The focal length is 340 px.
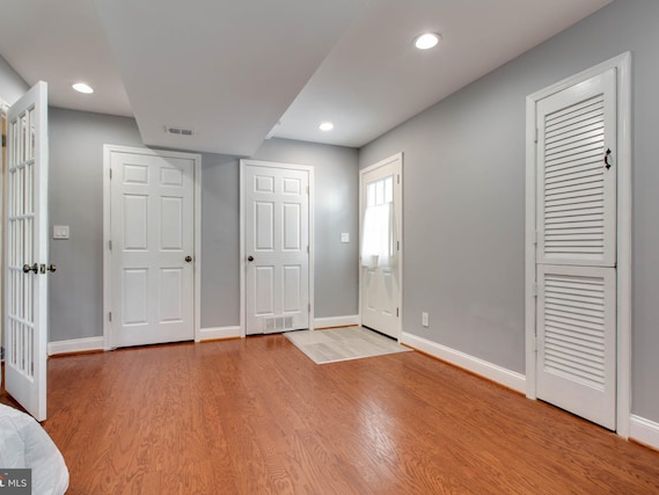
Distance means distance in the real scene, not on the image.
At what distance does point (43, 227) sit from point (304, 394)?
1981mm

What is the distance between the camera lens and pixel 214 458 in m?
1.68

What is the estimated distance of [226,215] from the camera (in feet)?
12.8

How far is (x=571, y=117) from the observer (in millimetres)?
2159

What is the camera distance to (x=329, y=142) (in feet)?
14.3

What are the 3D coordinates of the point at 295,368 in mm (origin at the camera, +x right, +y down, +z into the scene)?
(-297, 1057, 2947)

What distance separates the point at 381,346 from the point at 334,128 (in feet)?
8.14

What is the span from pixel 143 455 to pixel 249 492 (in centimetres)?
65

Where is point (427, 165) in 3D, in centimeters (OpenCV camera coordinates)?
(98, -82, 338)

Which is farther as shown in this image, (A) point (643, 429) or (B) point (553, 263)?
(B) point (553, 263)

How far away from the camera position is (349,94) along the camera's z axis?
3032 mm

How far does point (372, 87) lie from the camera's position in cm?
291

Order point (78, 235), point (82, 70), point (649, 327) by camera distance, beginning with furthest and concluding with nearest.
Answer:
point (78, 235) → point (82, 70) → point (649, 327)

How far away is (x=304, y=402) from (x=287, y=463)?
25.2 inches

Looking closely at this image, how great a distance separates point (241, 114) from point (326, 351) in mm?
2343

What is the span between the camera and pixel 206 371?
2.86 metres

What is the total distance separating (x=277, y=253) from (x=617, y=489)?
340 cm

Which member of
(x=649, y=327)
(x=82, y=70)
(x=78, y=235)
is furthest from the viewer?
(x=78, y=235)

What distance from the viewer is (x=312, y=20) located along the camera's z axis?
1.65 metres

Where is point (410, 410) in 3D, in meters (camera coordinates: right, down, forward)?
(0.52, 1.06, 2.19)

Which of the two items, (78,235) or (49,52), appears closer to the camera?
(49,52)

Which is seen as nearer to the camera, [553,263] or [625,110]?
[625,110]

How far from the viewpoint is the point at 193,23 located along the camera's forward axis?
5.48 ft
